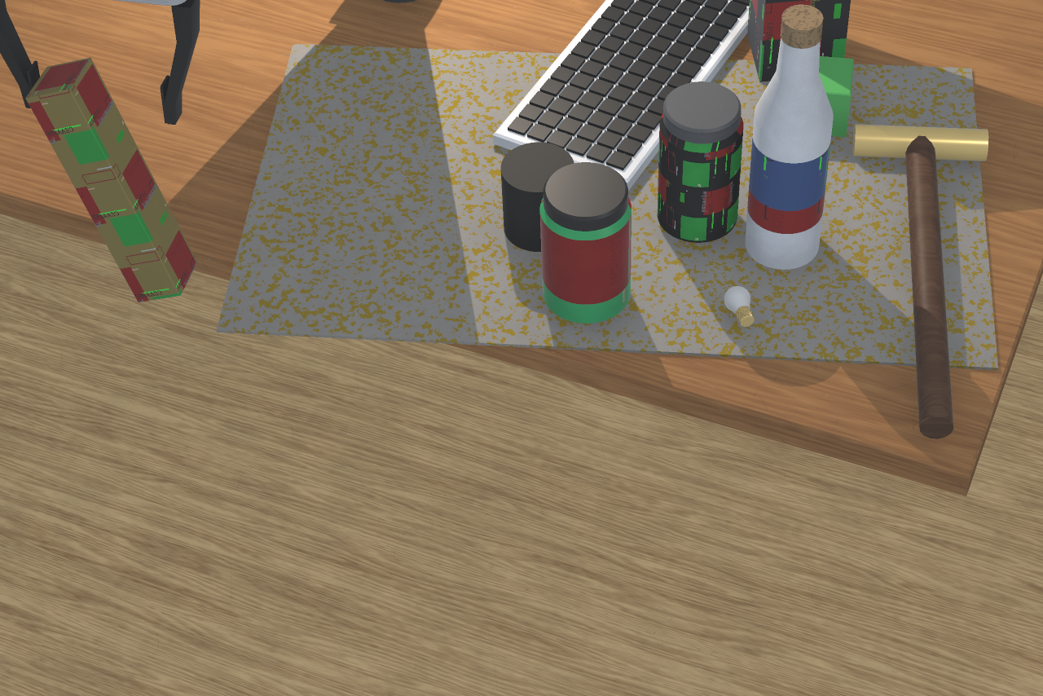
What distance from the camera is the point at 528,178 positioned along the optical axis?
1591mm

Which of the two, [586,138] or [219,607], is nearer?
[586,138]

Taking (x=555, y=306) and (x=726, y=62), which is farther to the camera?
(x=726, y=62)

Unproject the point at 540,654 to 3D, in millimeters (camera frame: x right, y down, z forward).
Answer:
(21, 330, 2148)

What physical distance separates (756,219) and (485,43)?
36.4cm

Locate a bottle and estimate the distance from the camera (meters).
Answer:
(790, 150), 1.513 meters

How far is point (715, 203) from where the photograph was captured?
159.2 centimetres

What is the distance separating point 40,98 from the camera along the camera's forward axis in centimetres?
141.0

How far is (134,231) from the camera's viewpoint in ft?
4.832

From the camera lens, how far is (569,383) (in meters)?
2.409

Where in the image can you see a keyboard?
(625,79)

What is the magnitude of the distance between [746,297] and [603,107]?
0.252 metres

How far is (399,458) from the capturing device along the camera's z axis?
233.9cm

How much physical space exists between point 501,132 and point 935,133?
1.197 feet

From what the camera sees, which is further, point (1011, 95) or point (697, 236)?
point (1011, 95)

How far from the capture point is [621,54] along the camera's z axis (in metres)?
1.772

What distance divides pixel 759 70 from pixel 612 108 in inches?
5.61

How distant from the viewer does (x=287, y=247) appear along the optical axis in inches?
64.64

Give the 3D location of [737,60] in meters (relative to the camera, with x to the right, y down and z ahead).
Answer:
(0.193, -0.256, 1.784)
